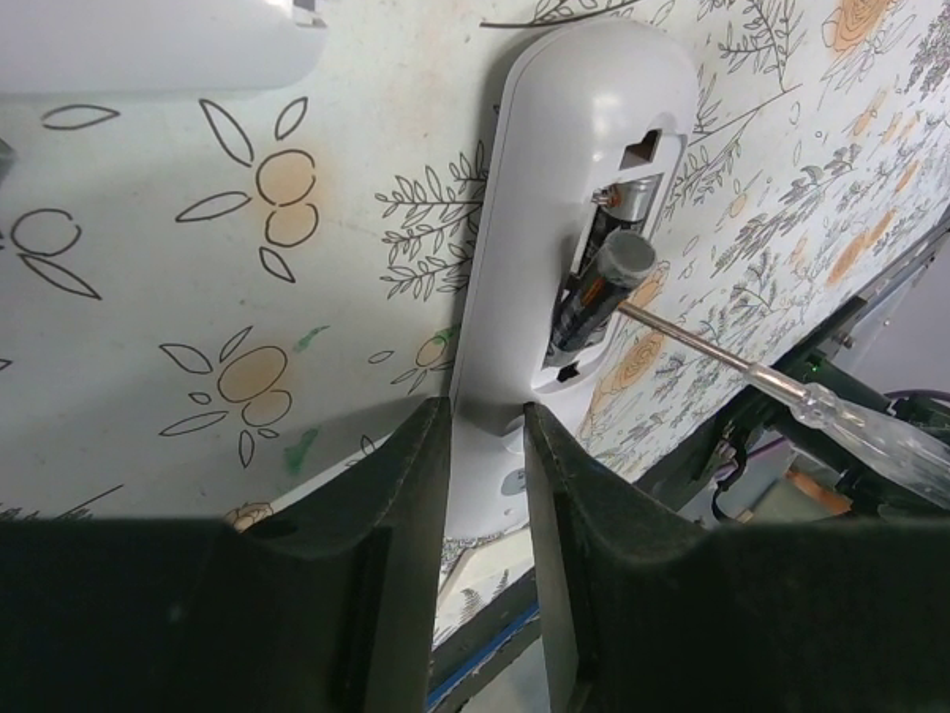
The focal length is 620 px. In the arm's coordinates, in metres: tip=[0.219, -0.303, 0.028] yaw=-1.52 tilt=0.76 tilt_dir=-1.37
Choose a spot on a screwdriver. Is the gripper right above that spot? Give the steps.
Screwdriver: pixel (903, 452)
Spot straight below the gripper: (486, 414)
Error right in the picture ~ 0.065 m
Error up in the picture ~ -0.002 m
Picture right, in the arm's axes = (cos(yaw), sin(yaw)) = (cos(-1.52), sin(-1.52)) = (0.051, -0.999)
Picture up, in the arm's axes = (-sin(yaw), cos(yaw)) = (0.999, 0.051)
Move = error right * picture right + error up * picture up = 0.065 * (0.051, -0.999) + (-0.002) * (0.999, 0.051) = (0.001, -0.065) m
Target = tip + move = (0.219, -0.303) + (0.001, -0.065) = (0.220, -0.368) m
Distance to move = sqrt(0.001**2 + (-0.065)**2) = 0.065 m
Lined up (within 0.02 m)? 0.065 >= 0.02, so no
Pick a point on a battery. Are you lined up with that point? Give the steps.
Battery: pixel (622, 263)
Spot straight below the gripper: (486, 414)
Error right in the picture ~ 0.012 m
Error up in the picture ~ 0.051 m
Picture right, in the arm's axes = (cos(yaw), sin(yaw)) = (cos(-1.52), sin(-1.52)) = (0.051, -0.999)
Picture up, in the arm's axes = (-sin(yaw), cos(yaw)) = (0.999, 0.051)
Move = error right * picture right + error up * picture up = 0.012 * (0.051, -0.999) + 0.051 * (0.999, 0.051) = (0.052, -0.009) m
Target = tip + move = (0.219, -0.303) + (0.052, -0.009) = (0.271, -0.312) m
Distance to move = sqrt(0.052**2 + (-0.009)**2) = 0.053 m
Lined up (within 0.02 m)? 0.053 >= 0.02, so no
